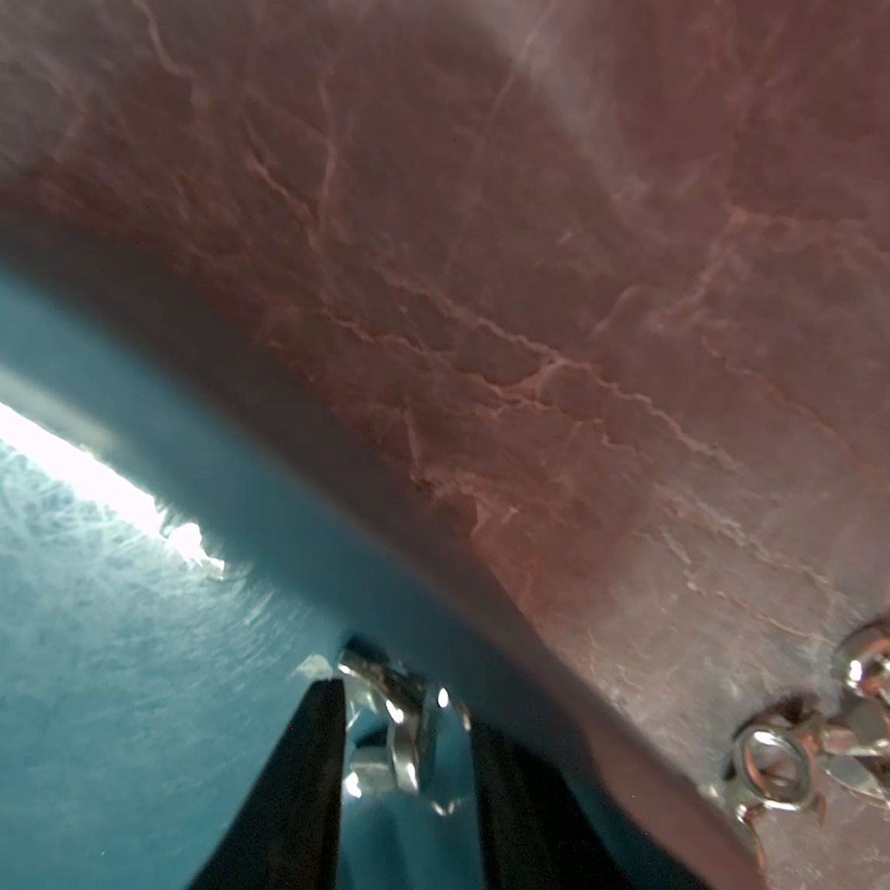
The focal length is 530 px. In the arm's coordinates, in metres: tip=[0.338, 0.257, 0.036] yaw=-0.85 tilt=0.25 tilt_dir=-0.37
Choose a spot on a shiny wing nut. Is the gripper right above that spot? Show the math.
Shiny wing nut: at (395, 732)
Going straight down, the gripper lands at: (379, 610)
Offset right in the picture ~ 0.001 m
Offset up in the picture ~ -0.021 m
Picture right, in the arm's axes = (cos(yaw), sin(yaw)) = (cos(-0.85), sin(-0.85)) = (0.660, -0.751)
Picture up, in the arm's axes = (-sin(yaw), cos(yaw)) = (0.751, 0.660)
Move = offset right * picture right + offset up * picture up = 0.001 * (0.660, -0.751) + (-0.021) * (0.751, 0.660) = (-0.015, -0.015) m
Goal = tip + move = (0.338, 0.257) + (-0.015, -0.015) = (0.323, 0.242) m
Distance to move = sqrt((-0.015)**2 + (-0.015)**2) = 0.021 m
Lined up (within 0.02 m)? 0.021 >= 0.02, so no
